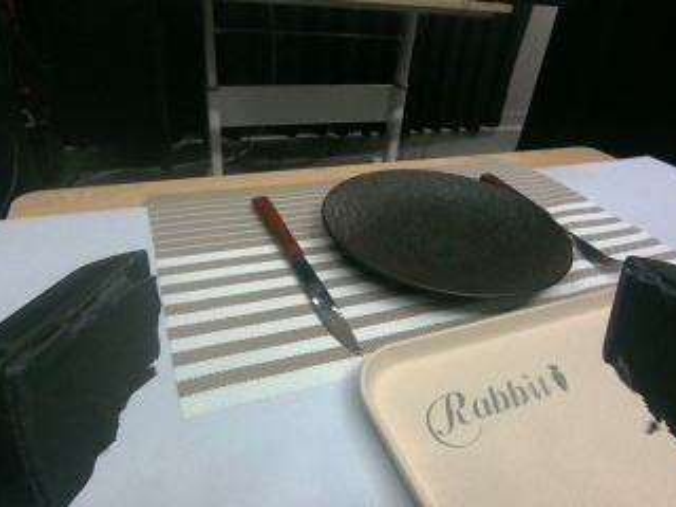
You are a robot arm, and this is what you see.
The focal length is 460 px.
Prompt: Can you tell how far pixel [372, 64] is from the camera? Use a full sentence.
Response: The distance from the camera to pixel [372, 64] comes out to 2.2 metres.

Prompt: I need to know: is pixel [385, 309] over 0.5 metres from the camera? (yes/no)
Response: no

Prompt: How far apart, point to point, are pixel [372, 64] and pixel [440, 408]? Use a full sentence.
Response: A string stretched from pixel [372, 64] to pixel [440, 408] would measure 2.2 metres.

